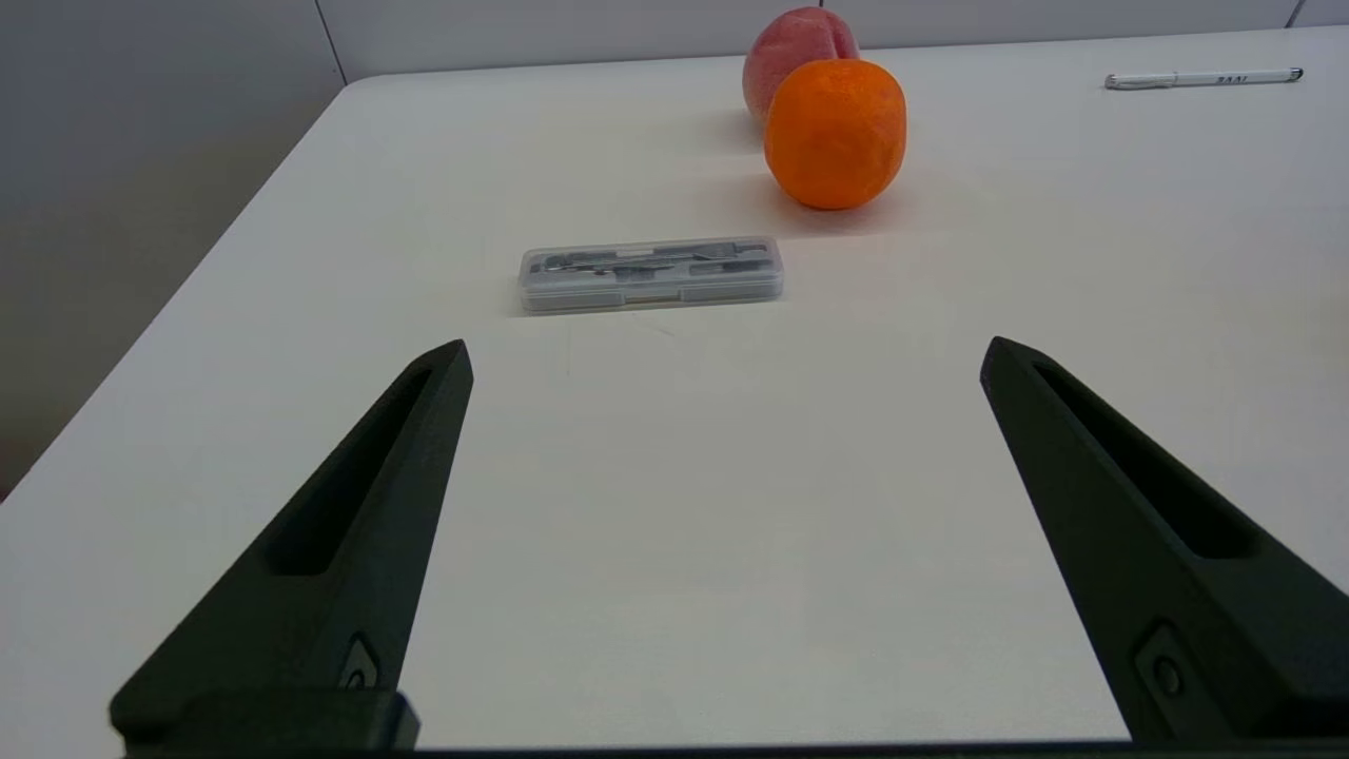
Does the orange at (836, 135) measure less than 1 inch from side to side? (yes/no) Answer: no
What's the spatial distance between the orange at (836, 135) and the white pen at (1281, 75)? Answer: That's roughly 16.0 inches.
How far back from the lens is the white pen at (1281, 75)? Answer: Its depth is about 19.6 inches.
